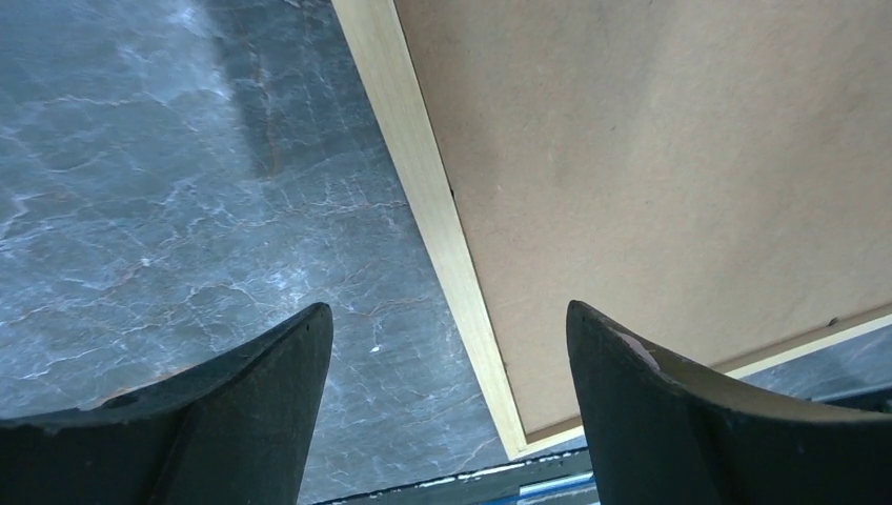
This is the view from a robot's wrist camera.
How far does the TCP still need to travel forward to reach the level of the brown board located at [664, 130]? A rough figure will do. Approximately 7 cm.
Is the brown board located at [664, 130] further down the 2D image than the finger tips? No.
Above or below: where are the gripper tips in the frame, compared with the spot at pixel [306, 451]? The gripper tips appear above the spot at pixel [306, 451] in the frame.
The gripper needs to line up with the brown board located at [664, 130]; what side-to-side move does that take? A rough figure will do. Something like 9 cm right.
